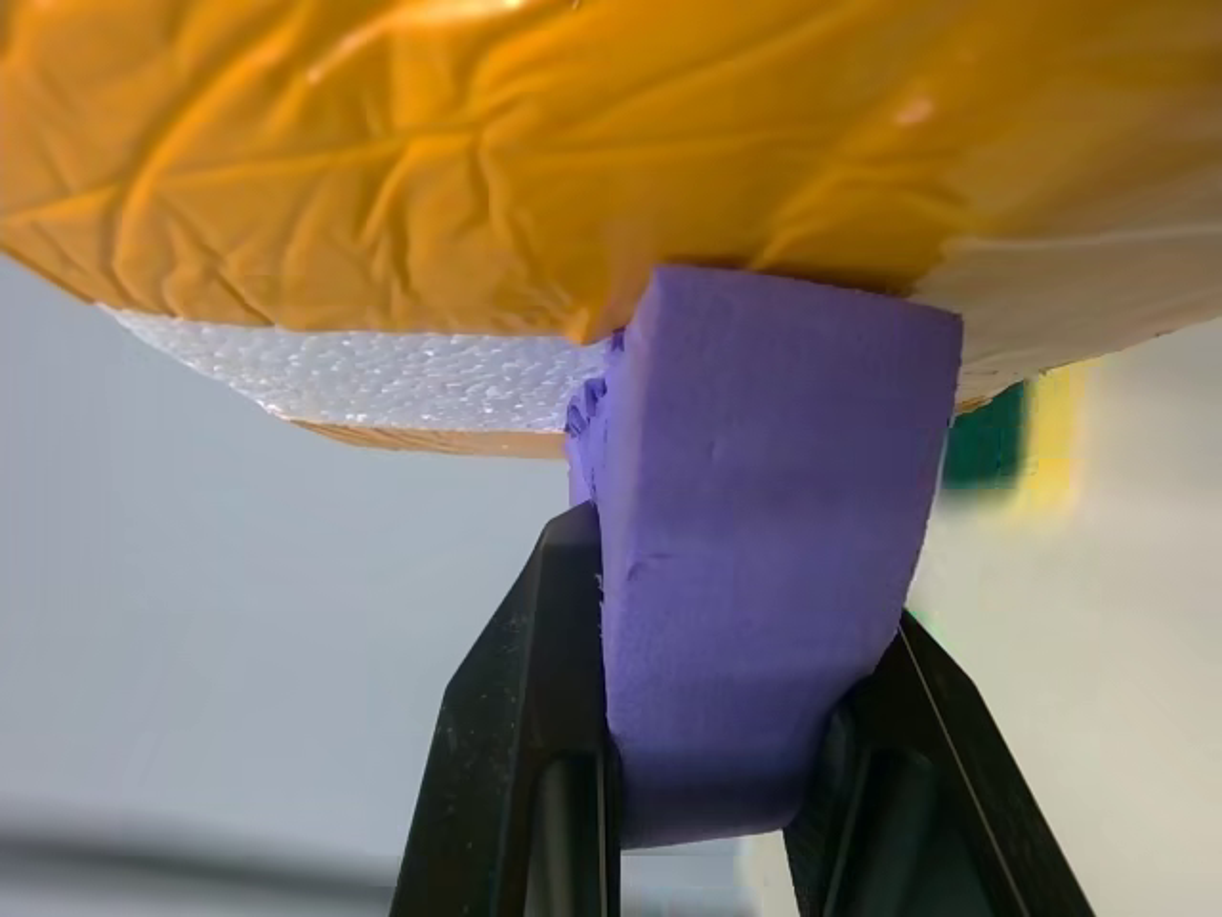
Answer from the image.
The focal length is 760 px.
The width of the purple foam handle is 2.6 centimetres.
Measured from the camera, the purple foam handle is 5.9 centimetres away.
